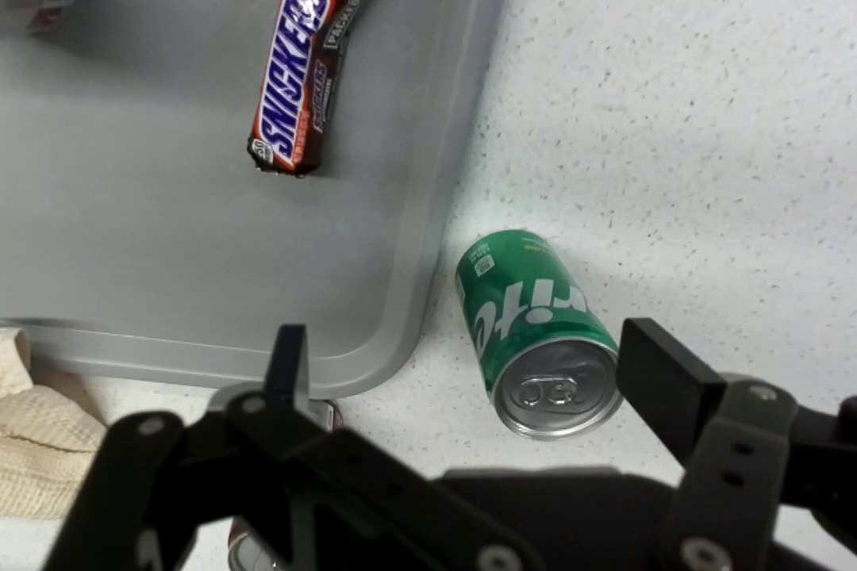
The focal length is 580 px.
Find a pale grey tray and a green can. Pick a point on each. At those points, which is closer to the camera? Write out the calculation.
Pale grey tray: at (61, 207), depth ≈ 30.7 cm
Green can: at (544, 346), depth ≈ 22.8 cm
Depths: 22.8 < 30.7
Closer: green can
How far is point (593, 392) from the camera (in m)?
0.239
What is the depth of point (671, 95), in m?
0.280
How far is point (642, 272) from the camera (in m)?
0.327
